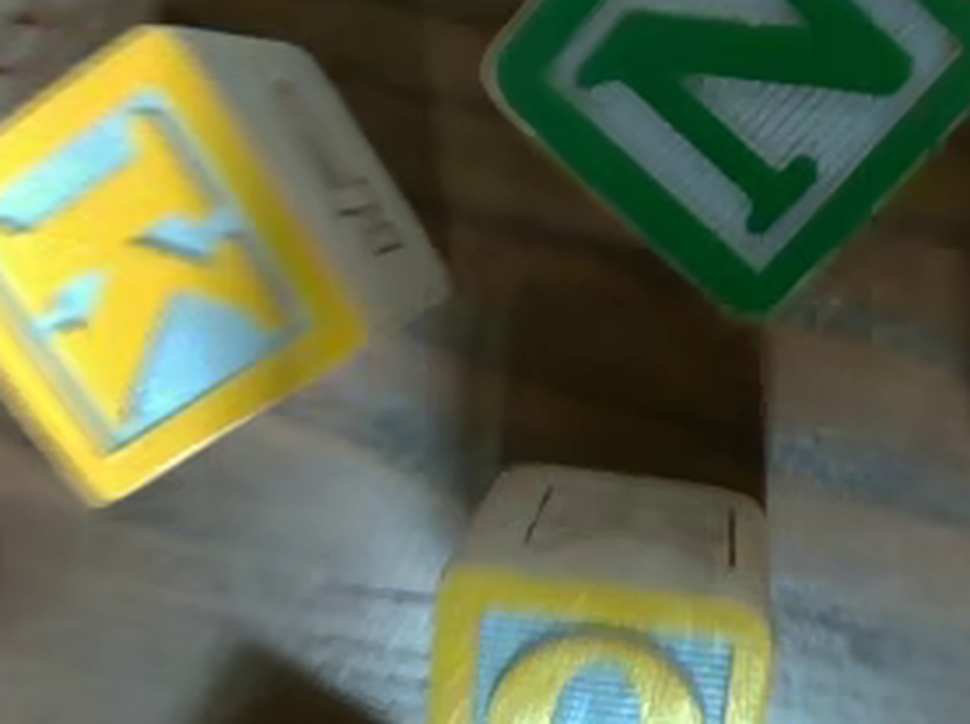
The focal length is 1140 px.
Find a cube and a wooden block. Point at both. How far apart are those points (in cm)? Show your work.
Cube: at (162, 243), depth ~ 9.2 cm
Wooden block: at (604, 592), depth ~ 9.8 cm
Difference across the image ~ 4.6 cm
Depth difference = 9.8 - 9.2 = 0.6 cm
Straight-line distance = sqrt(difference across the image**2 + depth difference**2) = sqrt(4.6**2 + 0.6**2) = 4.6 cm
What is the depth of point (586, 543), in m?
0.106
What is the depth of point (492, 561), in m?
0.101
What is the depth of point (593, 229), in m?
0.120
